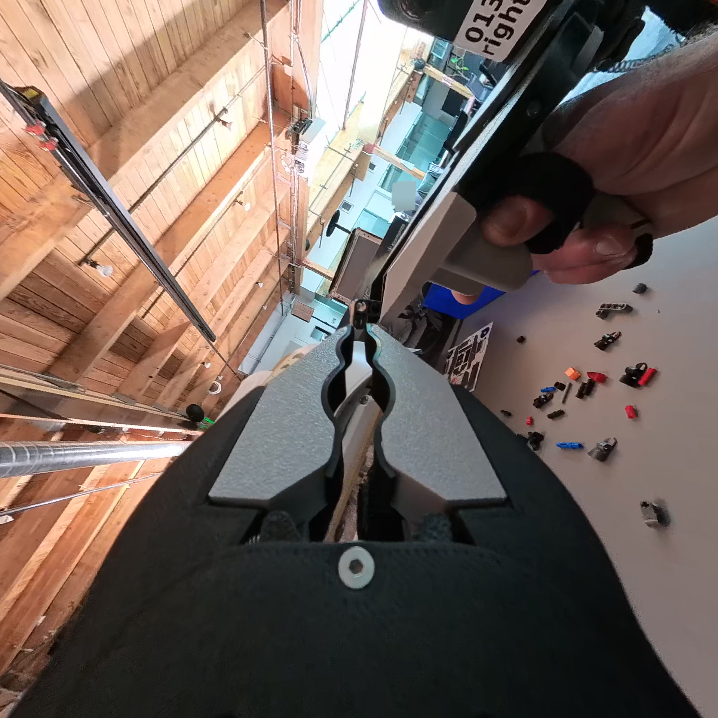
Depth reading at the spot at <122, 267>? 3.24 m
Is the camera closer to the spot at <441, 508> than to the spot at <213, 10>? yes
How far is the spot at <362, 689> from me, looking through this camera? 0.04 m
